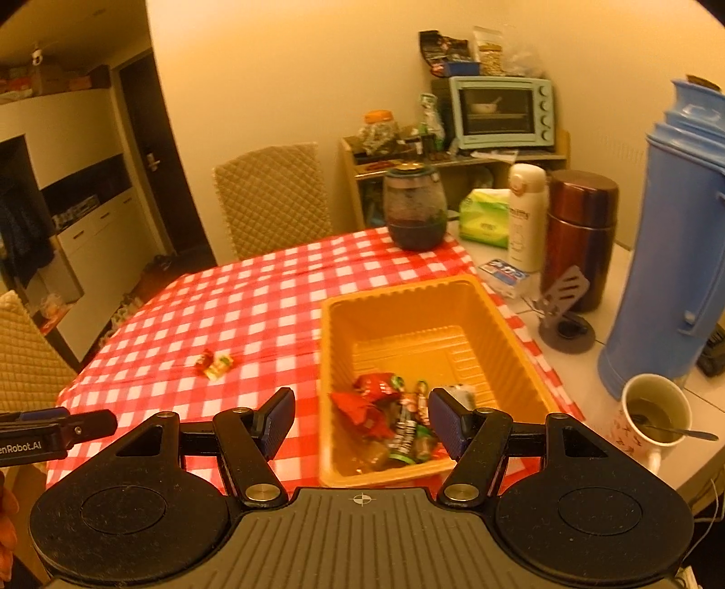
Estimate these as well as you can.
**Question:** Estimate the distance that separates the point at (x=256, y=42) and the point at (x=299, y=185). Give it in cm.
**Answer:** 72.4 centimetres

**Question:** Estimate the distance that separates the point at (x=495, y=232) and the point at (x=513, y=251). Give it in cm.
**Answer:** 9.3 centimetres

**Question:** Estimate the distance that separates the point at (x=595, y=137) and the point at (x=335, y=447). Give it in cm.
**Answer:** 129.9 centimetres

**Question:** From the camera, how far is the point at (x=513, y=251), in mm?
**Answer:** 550 millimetres

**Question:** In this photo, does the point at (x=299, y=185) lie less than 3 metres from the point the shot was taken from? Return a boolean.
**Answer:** True

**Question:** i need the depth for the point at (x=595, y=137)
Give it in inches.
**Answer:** 34.8 inches

